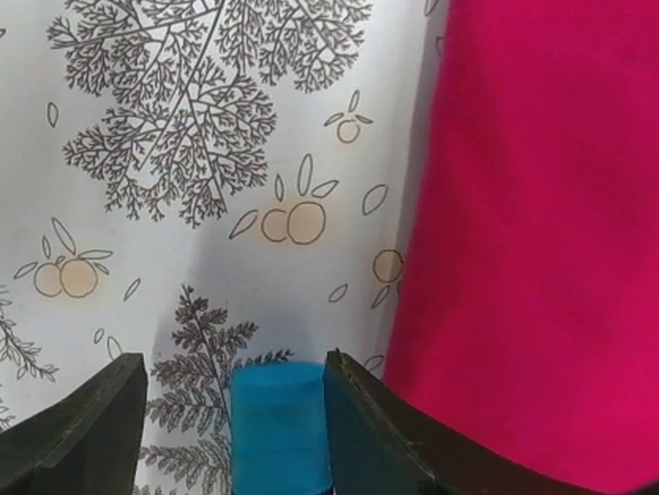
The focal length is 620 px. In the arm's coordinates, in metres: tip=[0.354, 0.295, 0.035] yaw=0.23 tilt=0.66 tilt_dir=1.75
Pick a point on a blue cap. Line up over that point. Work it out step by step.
Blue cap: at (280, 434)
Going straight down, the gripper lands at: (231, 347)
Gap right in the image ≈ 0.011 m
Gap up in the image ≈ -0.017 m
Image right, in the arm's axes = (cos(yaw), sin(yaw)) = (cos(0.23), sin(0.23)) = (0.974, 0.228)
Image up, in the arm's axes = (-sin(yaw), cos(yaw)) = (-0.228, 0.974)
Move = gap right × image right + gap up × image up = 0.011 × (0.974, 0.228) + (-0.017) × (-0.228, 0.974) = (0.015, -0.014) m
Goal = tip + move = (0.354, 0.295) + (0.015, -0.014) = (0.369, 0.281) m
Distance to move = √(0.015² + (-0.014)²) = 0.021 m
Lined up before the move (within 0.02 m)? 0.021 ≥ 0.02, so no
